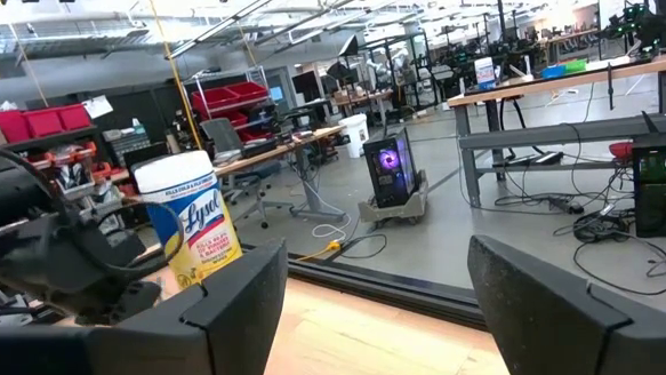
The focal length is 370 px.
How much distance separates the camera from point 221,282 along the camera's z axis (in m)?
0.075

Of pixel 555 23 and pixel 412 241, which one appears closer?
pixel 412 241

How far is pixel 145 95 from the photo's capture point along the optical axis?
4.447m

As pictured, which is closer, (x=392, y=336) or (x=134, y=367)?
(x=134, y=367)

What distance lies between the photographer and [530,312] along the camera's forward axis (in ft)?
0.249

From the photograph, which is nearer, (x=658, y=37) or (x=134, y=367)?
(x=134, y=367)

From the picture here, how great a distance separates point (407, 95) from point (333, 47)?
1190mm

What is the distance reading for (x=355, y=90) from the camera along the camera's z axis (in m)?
4.720

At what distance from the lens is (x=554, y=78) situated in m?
1.651

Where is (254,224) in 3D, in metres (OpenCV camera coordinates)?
(-0.729, 0.345, 3.478)

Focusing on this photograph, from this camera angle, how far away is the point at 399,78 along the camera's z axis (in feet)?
15.812

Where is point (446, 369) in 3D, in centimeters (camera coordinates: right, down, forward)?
(9.6, 15.5, 31.3)

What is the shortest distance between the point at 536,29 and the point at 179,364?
5106 millimetres

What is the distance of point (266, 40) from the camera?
15.613 feet

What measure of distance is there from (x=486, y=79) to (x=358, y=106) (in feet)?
9.413

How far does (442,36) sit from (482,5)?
0.624 meters

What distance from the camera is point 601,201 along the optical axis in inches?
86.43

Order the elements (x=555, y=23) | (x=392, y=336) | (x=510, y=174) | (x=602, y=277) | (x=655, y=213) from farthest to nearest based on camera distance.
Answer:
(x=555, y=23)
(x=510, y=174)
(x=655, y=213)
(x=602, y=277)
(x=392, y=336)

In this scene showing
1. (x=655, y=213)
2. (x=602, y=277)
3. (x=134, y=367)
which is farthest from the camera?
(x=655, y=213)

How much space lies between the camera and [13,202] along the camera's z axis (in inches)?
14.85

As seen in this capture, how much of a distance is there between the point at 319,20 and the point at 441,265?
3.929 meters

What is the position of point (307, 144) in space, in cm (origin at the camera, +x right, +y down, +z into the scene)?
(-18.3, -31.5, 275.4)

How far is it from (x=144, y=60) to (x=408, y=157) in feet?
12.130
